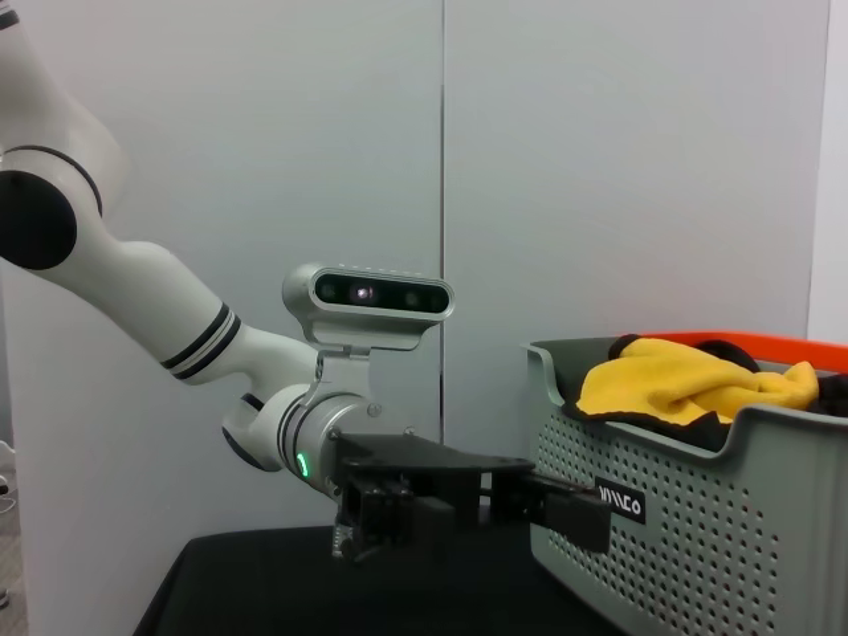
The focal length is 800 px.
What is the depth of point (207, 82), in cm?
72.6
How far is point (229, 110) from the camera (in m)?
0.733
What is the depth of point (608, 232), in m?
0.818
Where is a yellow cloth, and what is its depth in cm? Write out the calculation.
Pixel: (676, 383)
Endpoints: (588, 372), (815, 398)
Span in pixels = √((815 - 588)² + (398 - 372)²) = 228 px
Actual span ≈ 18.4 cm
Distance from the camera = focal length · actual span / span in pixels = 800 · 18.4 / 228 = 64.6 cm
